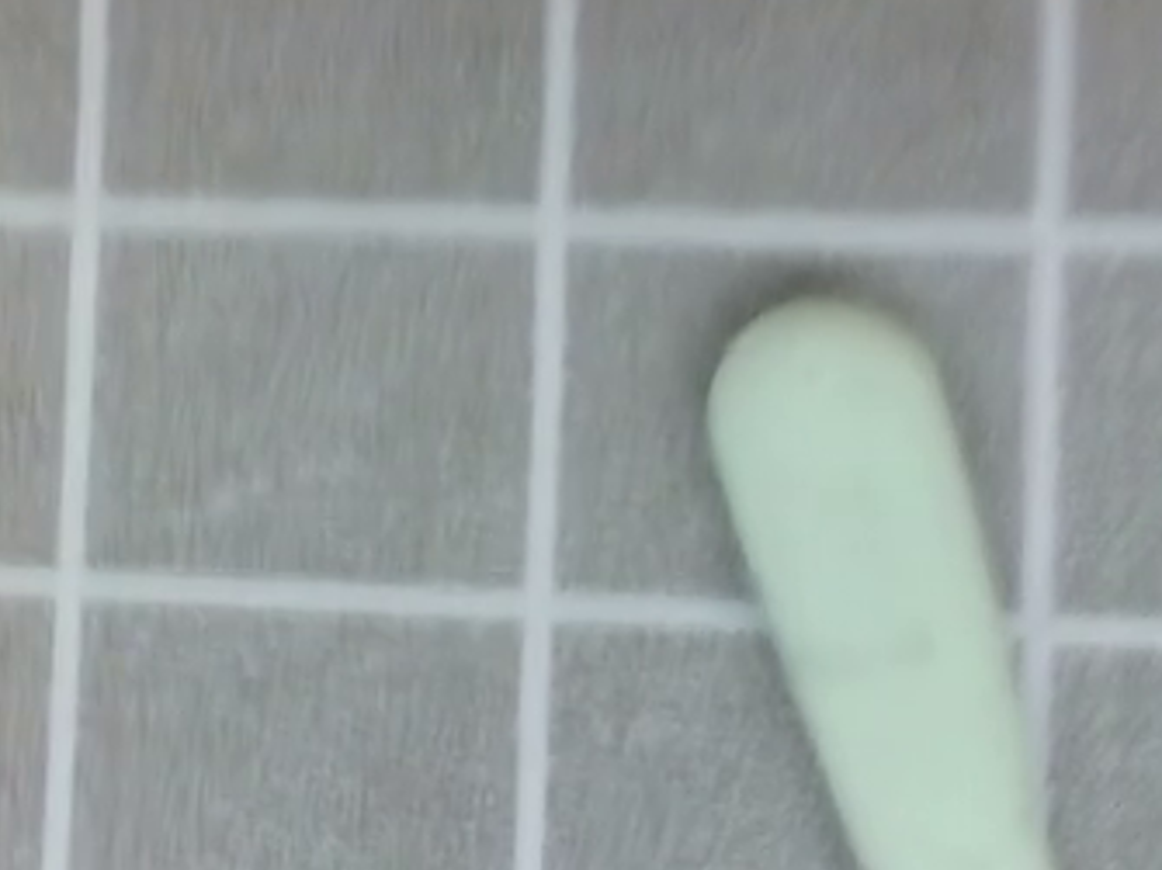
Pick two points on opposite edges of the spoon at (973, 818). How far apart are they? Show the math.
True span: about 2.0 cm
Endpoints: (856, 854), (1045, 797)
Span in the image = sqrt((1045 - 856)^2 + (854 - 797)^2) = 197 px
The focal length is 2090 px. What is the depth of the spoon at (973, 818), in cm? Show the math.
Distance = focal length * true span / span in the image = 2090 * 2.0 / 197 = 21.2 cm
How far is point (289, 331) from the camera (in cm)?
22.9
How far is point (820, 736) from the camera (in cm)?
21.9
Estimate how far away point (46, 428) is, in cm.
23.1
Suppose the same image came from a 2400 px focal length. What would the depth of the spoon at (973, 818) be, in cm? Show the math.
Distance = focal length * true span / span in the image = 2400 * 2.0 / 197 = 24.4 cm
